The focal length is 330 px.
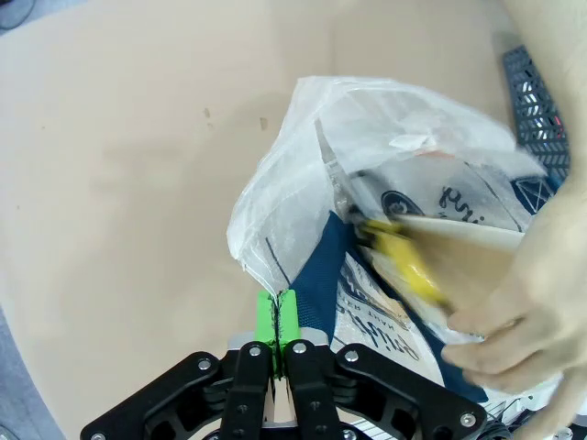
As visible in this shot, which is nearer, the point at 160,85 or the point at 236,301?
the point at 160,85

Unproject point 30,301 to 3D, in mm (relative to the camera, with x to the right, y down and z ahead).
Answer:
(-319, 93, 306)

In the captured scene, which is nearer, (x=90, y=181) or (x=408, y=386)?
(x=408, y=386)

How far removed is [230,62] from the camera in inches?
12.42

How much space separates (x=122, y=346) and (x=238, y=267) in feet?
0.57

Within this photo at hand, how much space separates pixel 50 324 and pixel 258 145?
12.92 inches

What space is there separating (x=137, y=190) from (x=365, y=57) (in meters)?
0.29

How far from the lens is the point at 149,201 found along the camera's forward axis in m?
0.32

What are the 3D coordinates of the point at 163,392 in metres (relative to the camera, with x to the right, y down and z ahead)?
(-0.039, 0.051, 0.087)

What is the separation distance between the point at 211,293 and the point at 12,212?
0.860 feet

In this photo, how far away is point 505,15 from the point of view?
1.198 feet

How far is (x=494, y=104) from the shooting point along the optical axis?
379 millimetres

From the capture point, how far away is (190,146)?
0.32 metres

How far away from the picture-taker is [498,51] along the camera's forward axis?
371mm

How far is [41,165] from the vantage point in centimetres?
29.0

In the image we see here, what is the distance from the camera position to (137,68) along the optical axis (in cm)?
29.7

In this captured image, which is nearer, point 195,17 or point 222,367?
point 222,367
